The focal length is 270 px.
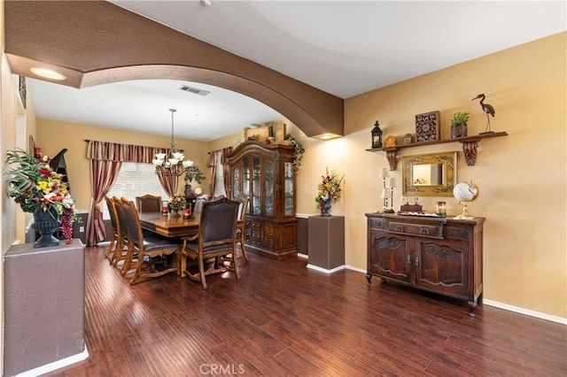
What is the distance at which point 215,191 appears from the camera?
730 centimetres

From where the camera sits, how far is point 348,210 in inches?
165

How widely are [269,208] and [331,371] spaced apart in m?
3.20

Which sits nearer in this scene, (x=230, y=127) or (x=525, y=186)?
(x=525, y=186)

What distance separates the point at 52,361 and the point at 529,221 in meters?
4.22

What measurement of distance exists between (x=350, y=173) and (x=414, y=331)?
2.36 metres

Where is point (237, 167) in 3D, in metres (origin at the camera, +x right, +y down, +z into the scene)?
(-0.95, -0.43, 5.52)

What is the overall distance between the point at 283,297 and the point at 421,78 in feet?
10.5

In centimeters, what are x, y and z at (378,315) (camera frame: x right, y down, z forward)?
(94, 125, 262)

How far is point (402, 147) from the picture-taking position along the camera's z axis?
3473 millimetres

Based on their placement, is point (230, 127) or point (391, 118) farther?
point (230, 127)

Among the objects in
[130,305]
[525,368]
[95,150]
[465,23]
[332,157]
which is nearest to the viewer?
[525,368]

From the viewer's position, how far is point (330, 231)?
3961 millimetres

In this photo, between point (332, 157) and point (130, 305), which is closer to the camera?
point (130, 305)

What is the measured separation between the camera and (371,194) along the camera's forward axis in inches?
153

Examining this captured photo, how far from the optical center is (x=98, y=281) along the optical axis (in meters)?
3.52

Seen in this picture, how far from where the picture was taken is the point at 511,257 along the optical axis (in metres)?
2.75

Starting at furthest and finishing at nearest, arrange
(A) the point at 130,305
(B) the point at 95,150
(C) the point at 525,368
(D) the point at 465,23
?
(B) the point at 95,150, (A) the point at 130,305, (D) the point at 465,23, (C) the point at 525,368

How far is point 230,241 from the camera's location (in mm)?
3613

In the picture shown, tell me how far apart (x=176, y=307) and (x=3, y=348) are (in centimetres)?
129

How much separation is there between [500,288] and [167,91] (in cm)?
489

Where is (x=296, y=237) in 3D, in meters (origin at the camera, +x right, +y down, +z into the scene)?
(0.24, 0.92, 4.99)

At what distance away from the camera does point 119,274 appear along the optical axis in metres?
3.81
